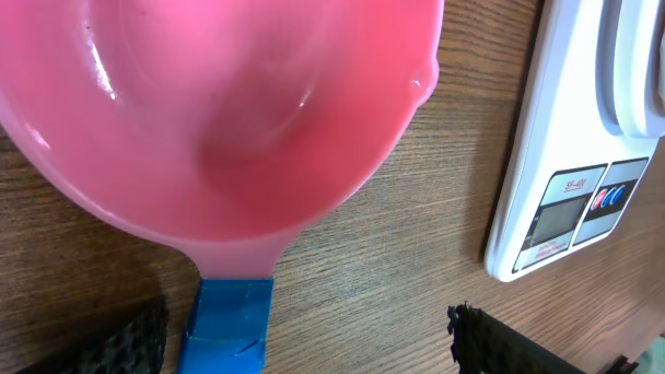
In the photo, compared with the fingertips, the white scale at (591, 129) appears higher.
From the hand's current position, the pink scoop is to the left.
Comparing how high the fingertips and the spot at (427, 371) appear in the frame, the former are higher.
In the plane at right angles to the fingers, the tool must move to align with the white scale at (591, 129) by 13.1cm right and 2.8cm up.
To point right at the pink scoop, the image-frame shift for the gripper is up.
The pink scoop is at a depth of 8.6cm.
